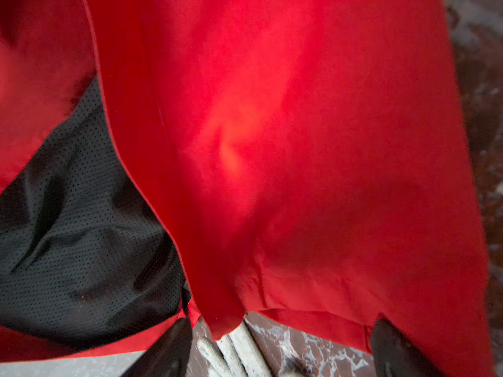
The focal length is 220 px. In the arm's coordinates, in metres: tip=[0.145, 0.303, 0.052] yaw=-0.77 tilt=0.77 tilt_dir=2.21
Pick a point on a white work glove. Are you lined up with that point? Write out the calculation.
White work glove: pixel (239, 372)
Going straight down, the gripper lands at: (313, 293)
Offset right in the picture ≈ -0.071 m
Offset up in the picture ≈ -0.124 m
Picture right, in the arm's axes = (cos(yaw), sin(yaw)) = (cos(-0.77), sin(-0.77)) = (0.718, -0.696)
Picture up, in the arm's axes = (-sin(yaw), cos(yaw)) = (0.696, 0.718)
Move = offset right × picture right + offset up × picture up = -0.071 × (0.718, -0.696) + (-0.124) × (0.696, 0.718) = (-0.137, -0.040) m
Goal = tip + move = (0.145, 0.303) + (-0.137, -0.040) = (0.008, 0.263) m
Length of the move = √((-0.137)² + (-0.040)²) = 0.143 m
Lined up (within 0.02 m)? 0.143 ≥ 0.02, so no
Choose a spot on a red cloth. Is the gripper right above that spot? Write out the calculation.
Red cloth: pixel (283, 112)
Going straight down, the gripper lands at: (313, 293)
Offset right in the picture ≈ -0.017 m
Offset up in the picture ≈ 0.079 m
Picture right, in the arm's axes = (cos(yaw), sin(yaw)) = (cos(-0.77), sin(-0.77)) = (0.718, -0.696)
Picture up, in the arm's axes = (-sin(yaw), cos(yaw)) = (0.696, 0.718)
Move = offset right × picture right + offset up × picture up = -0.017 × (0.718, -0.696) + 0.079 × (0.696, 0.718) = (0.043, 0.069) m
Goal = tip + move = (0.145, 0.303) + (0.043, 0.069) = (0.188, 0.372) m
Length of the move = √(0.043² + 0.069²) = 0.081 m
Lined up (within 0.02 m)? 0.081 ≥ 0.02, so no
